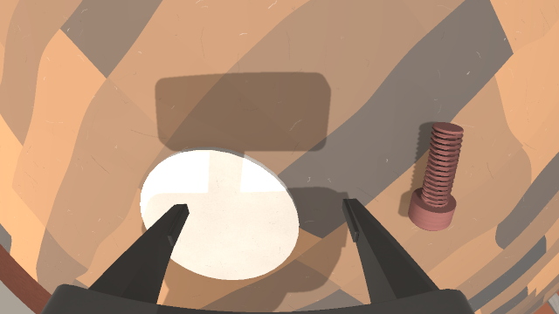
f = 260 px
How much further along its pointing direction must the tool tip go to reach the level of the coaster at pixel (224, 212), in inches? ~0.3 inches
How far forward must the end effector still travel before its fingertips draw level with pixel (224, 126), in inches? ~0.5 inches
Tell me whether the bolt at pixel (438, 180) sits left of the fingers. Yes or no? no
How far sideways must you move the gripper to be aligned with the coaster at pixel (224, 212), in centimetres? left: 2.1 centimetres
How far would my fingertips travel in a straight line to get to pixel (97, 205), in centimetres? ~11.1 centimetres
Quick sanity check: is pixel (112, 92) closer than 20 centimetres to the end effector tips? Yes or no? yes
